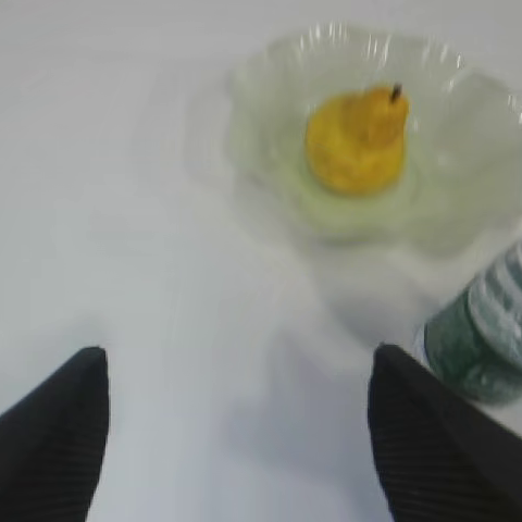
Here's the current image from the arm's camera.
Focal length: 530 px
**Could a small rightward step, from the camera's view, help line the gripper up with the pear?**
yes

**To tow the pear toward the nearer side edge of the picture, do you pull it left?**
no

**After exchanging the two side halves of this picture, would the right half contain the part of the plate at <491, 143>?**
no

